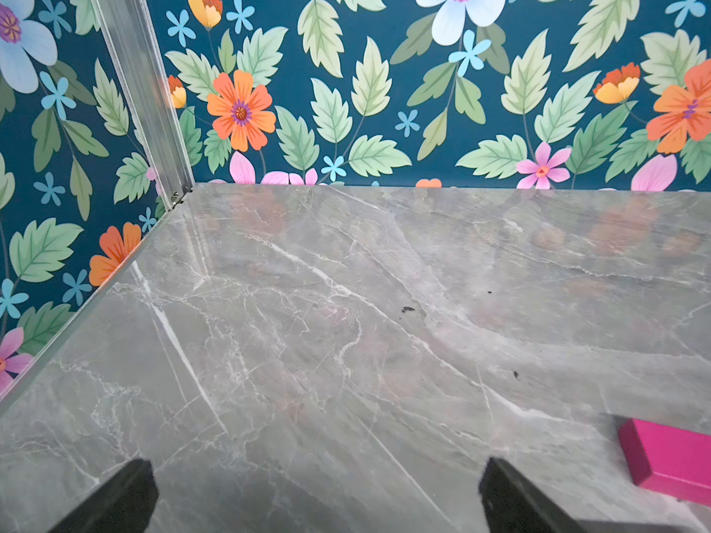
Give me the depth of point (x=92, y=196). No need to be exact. 336 mm
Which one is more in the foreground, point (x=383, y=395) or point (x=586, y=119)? point (x=383, y=395)
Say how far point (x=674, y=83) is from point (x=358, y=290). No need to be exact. 360 mm
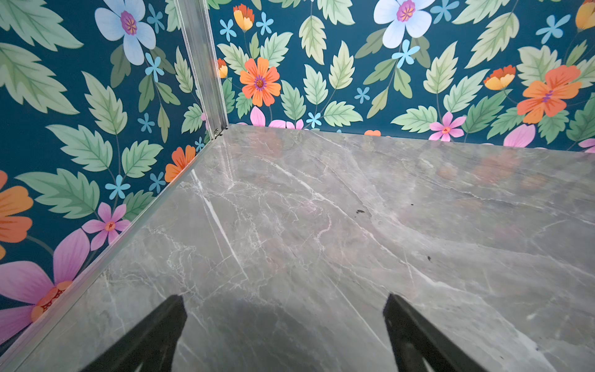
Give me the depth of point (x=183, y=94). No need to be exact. 384 mm
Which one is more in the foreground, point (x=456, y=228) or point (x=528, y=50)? point (x=456, y=228)
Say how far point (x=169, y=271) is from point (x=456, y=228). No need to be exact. 317 mm
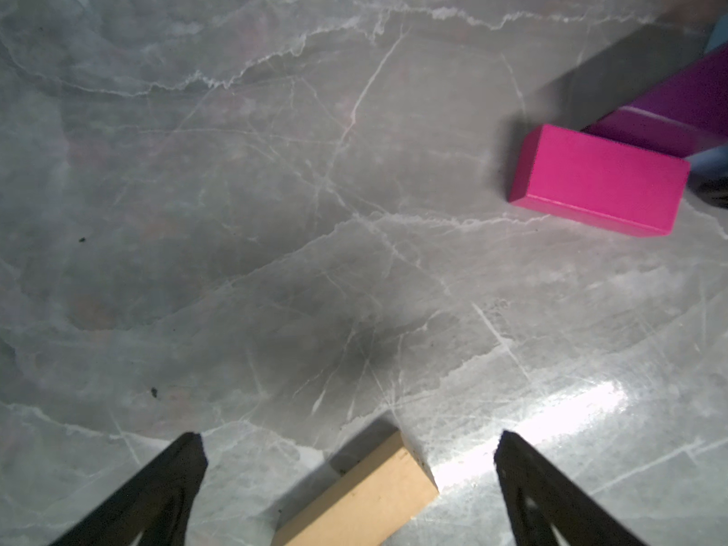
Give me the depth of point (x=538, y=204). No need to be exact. 131 mm
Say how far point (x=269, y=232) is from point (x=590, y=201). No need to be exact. 137 mm
